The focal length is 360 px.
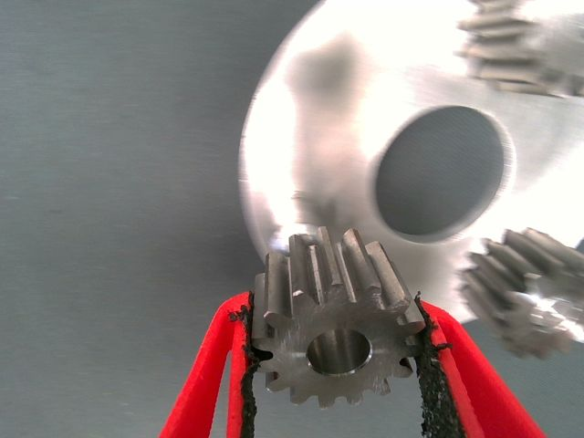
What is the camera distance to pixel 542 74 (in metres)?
0.090

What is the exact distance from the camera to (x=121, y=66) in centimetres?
11.1

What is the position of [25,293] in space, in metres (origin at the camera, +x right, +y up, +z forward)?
(-0.108, -0.028, 0.140)

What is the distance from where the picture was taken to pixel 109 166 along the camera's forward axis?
12.3cm

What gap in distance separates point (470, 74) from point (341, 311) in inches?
3.42

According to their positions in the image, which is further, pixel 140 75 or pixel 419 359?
pixel 140 75

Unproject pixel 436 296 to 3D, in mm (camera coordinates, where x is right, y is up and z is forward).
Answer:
(55, -29, 141)

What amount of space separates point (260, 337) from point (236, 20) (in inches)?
3.68

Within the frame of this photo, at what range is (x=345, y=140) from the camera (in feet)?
0.382

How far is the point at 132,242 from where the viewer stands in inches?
5.32

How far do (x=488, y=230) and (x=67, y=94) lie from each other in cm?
15.8

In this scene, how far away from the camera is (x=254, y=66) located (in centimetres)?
11.5

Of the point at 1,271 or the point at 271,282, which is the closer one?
the point at 271,282

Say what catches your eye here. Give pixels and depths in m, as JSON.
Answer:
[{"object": "smaller gear", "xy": [336, 329], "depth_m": 0.079}]

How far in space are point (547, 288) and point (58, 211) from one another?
16.8 centimetres

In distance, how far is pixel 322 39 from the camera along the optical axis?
10.6 cm

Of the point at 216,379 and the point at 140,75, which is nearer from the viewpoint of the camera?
the point at 216,379

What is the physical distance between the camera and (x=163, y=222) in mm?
133
